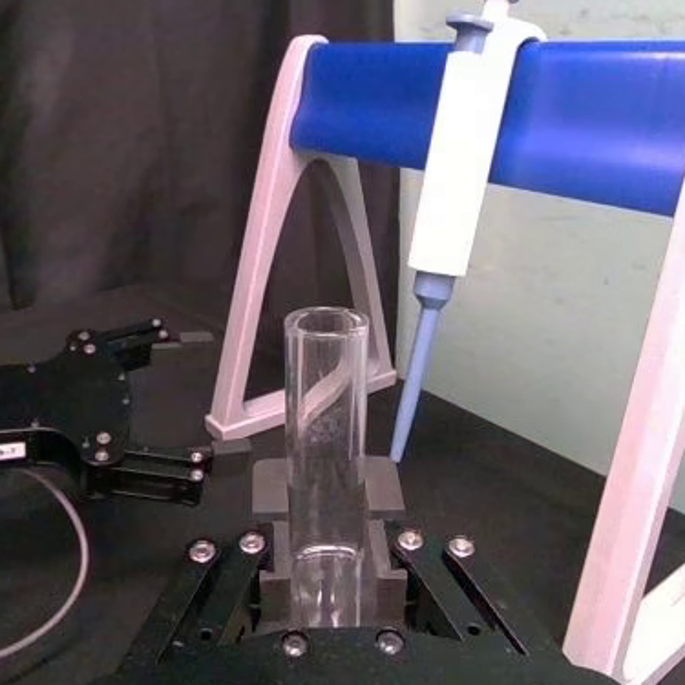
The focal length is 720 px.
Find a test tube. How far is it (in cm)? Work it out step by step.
Location: (313, 506)
Endpoints: (287, 466), (362, 466)
Size in pixels = 362 - 287 = 75 px
Real size ≈ 1.5 cm
Distance from the camera = focal length * real size / size in pixels = 720 * 1.5 / 75 = 14.4 cm
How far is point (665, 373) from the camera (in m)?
0.269
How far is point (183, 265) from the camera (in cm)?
83.5
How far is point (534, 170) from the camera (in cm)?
32.7
